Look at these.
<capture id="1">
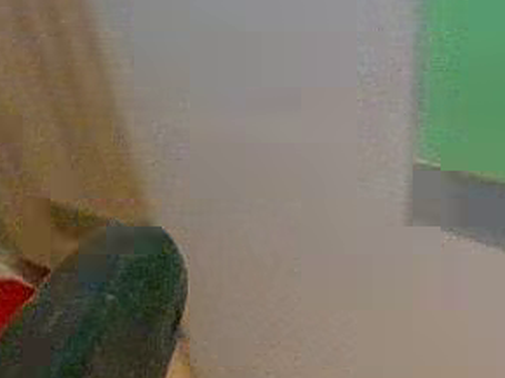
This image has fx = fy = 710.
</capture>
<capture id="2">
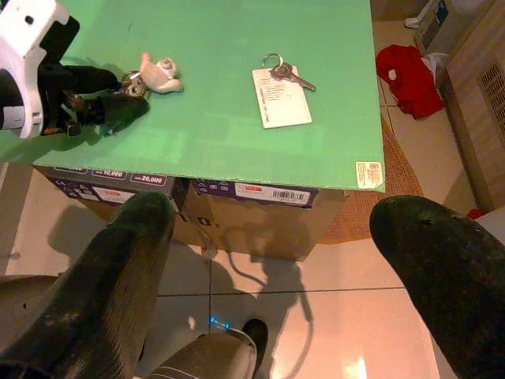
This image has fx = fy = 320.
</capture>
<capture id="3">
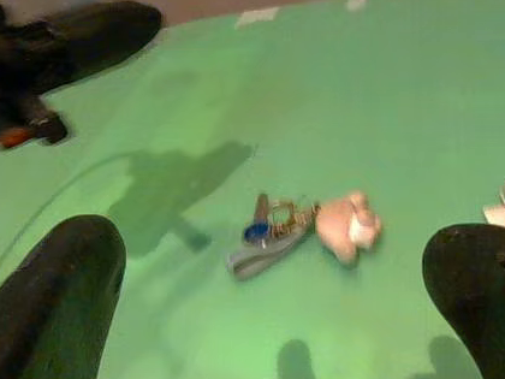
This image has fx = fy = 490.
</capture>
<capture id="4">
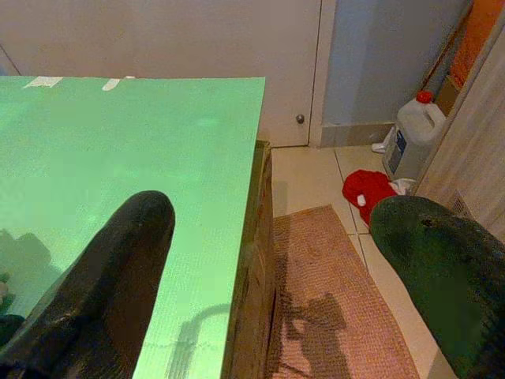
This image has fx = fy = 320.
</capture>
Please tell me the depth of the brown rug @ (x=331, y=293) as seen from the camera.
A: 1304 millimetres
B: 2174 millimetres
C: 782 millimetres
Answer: C
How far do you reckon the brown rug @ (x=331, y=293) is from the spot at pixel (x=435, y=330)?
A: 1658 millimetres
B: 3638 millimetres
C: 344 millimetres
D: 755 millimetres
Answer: D
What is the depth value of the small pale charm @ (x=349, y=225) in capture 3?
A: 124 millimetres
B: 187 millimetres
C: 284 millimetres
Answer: C
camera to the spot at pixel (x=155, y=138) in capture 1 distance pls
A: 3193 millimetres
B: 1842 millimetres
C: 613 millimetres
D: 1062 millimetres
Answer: C
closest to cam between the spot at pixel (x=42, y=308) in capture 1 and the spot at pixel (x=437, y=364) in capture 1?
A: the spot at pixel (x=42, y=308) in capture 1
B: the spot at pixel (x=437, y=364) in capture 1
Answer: A
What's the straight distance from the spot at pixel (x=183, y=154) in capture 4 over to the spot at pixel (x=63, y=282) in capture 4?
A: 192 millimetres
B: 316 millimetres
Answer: B
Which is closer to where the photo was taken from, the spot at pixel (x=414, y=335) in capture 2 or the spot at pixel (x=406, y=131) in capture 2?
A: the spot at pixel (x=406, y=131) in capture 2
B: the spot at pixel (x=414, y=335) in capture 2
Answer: B
